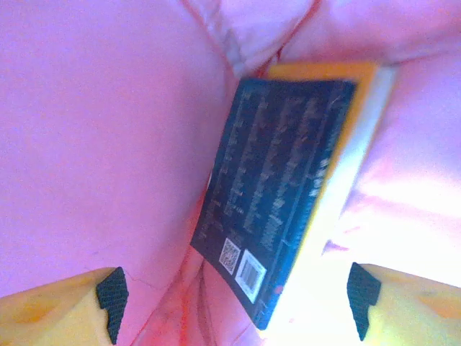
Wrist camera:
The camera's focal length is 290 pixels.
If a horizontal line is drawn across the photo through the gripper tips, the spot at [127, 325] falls below it.
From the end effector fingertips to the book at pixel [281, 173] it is 14 cm.
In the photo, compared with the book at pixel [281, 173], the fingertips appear lower.
